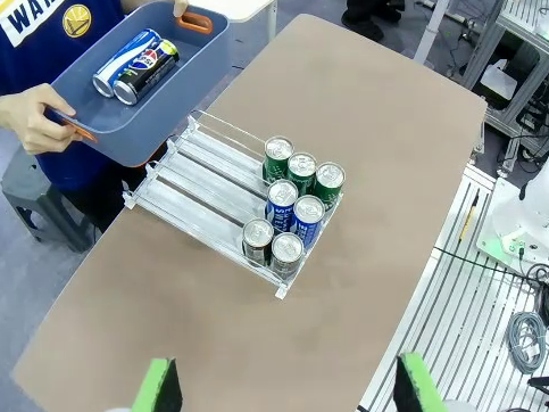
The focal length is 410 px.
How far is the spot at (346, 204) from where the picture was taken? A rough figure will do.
0.84 metres
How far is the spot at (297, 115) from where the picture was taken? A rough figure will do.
0.94 metres
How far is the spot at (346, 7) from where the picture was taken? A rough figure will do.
2.49 metres
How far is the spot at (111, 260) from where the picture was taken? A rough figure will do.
0.77 metres
